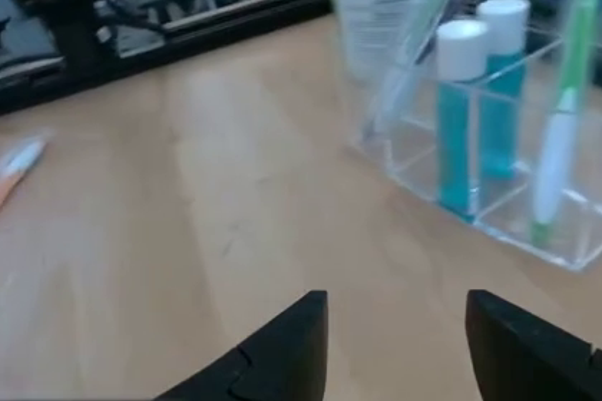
**If a curtain were drawn across the photo starting from the right edge, would the blue bottle seen at x=500, y=12 be hidden before the centre is?**
Yes.

**Hit the blue bottle seen at x=500, y=12 sideways toward the nearest side edge of the frame. Which way is that, left or right?**
Right.

